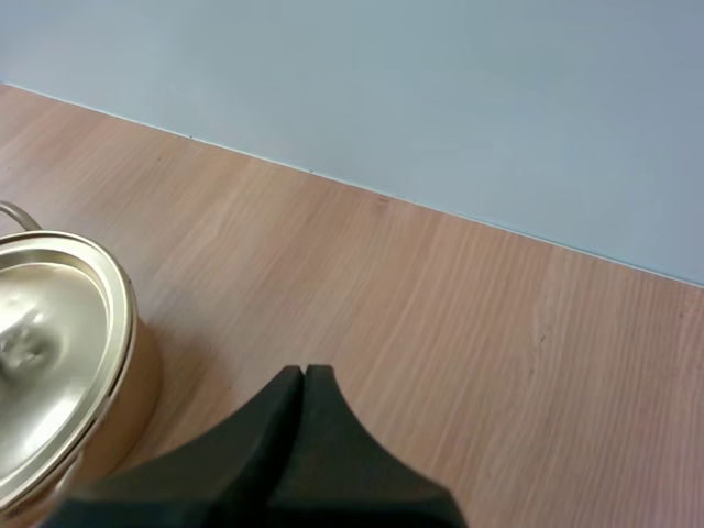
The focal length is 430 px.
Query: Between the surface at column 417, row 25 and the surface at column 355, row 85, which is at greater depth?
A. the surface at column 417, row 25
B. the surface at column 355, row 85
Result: B
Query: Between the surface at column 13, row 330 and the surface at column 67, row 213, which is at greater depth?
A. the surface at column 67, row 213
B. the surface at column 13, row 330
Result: A
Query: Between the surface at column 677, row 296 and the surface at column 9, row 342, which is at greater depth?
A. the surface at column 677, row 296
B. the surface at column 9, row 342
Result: A
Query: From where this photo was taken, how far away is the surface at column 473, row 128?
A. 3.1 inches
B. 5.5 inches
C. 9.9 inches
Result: C
